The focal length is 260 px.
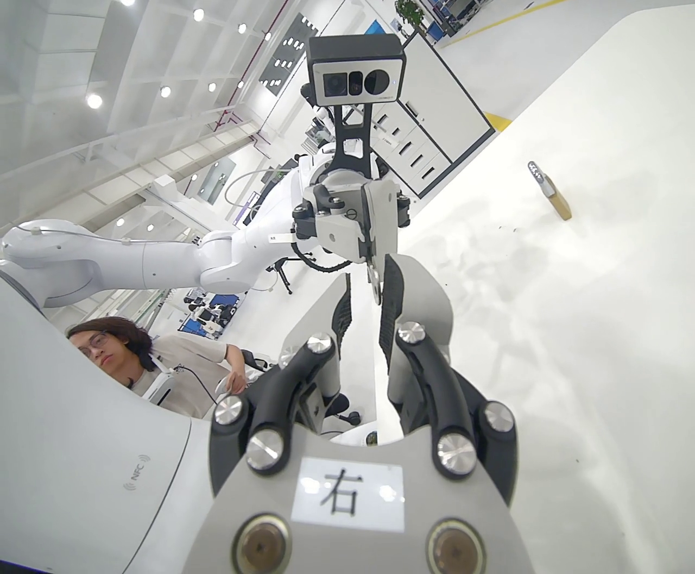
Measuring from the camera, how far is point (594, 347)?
17.5 cm

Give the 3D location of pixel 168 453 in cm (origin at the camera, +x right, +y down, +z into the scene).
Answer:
(-23.0, 22.4, 30.5)

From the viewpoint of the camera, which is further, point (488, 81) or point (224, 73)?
point (224, 73)

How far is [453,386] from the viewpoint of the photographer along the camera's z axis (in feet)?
0.228

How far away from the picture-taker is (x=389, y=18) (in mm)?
4614

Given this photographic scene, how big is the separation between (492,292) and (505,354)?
7.3 centimetres

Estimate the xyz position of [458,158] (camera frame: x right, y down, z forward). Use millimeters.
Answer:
(892, -958, 2110)

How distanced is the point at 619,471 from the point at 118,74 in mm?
5208

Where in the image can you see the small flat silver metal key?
[375, 279]

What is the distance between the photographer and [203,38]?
4.019 meters

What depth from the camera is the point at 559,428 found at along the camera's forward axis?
16.7 cm

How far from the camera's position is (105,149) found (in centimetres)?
378.8

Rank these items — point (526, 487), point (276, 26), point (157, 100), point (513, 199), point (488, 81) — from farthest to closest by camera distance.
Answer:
point (276, 26) → point (157, 100) → point (488, 81) → point (513, 199) → point (526, 487)

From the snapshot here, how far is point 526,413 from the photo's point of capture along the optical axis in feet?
0.621

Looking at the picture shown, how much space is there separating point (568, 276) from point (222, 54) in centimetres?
670.0

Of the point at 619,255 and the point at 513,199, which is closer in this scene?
the point at 619,255

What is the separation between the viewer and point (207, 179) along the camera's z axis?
5.766 metres

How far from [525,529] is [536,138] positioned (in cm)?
43.3
